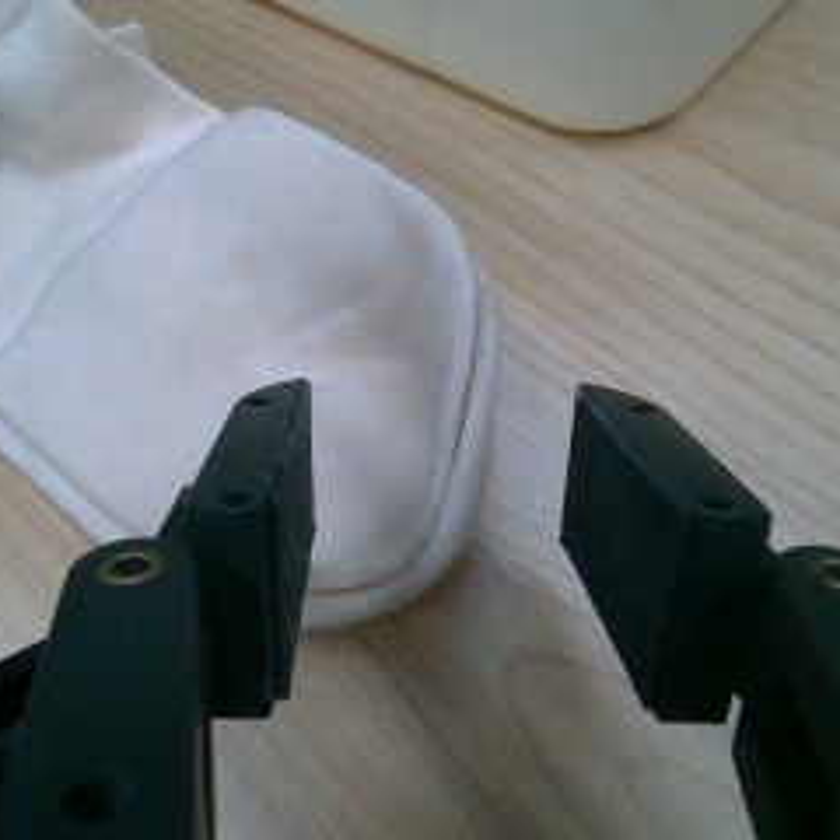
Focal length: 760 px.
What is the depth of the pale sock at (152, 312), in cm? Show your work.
Real size ≈ 8.0 cm
Endpoints: (49, 493), (267, 114)
Size in the image = √((267 - 49)² + (493 - 114)²) = 437 px
Depth = focal length · real size / size in the image = 760 · 8.0 / 437 = 13.9 cm
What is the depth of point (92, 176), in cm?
17.0
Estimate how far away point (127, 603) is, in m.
0.063
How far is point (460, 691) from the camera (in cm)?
11.3
